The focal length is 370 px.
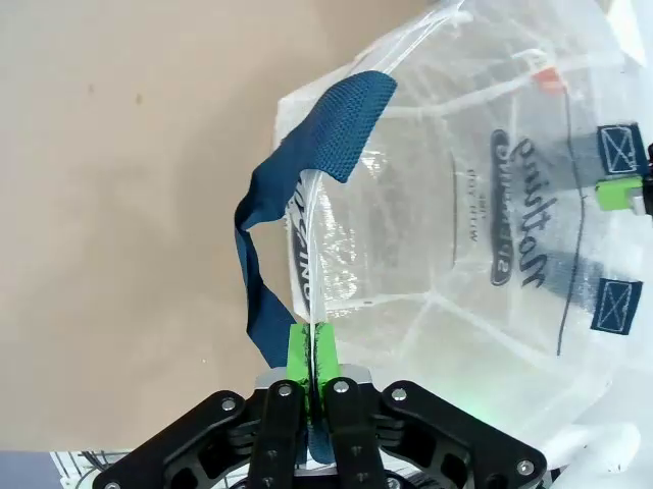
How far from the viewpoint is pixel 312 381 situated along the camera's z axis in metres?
0.116

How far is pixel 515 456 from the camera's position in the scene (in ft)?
0.239

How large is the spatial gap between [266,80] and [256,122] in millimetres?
51

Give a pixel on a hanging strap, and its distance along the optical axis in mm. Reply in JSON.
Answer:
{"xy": [332, 130], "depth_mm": 121}

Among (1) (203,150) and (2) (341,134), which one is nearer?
(2) (341,134)

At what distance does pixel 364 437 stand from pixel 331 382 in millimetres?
25

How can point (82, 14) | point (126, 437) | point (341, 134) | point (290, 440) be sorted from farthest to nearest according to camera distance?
1. point (126, 437)
2. point (82, 14)
3. point (341, 134)
4. point (290, 440)

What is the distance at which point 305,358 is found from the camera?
0.398ft

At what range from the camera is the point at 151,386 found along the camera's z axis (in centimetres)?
37.3

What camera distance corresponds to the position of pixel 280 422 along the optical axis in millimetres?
89

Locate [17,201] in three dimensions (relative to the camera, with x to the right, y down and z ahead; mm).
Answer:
(-333, -52, 297)

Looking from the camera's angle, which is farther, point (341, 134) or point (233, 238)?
point (233, 238)

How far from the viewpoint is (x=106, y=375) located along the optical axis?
1.155 ft

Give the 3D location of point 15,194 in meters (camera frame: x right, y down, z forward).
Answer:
(-0.336, -0.060, 0.295)

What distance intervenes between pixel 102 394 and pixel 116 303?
117mm

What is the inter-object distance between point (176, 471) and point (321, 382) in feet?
0.169

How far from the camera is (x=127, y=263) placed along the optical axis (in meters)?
0.352

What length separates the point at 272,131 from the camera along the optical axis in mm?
392
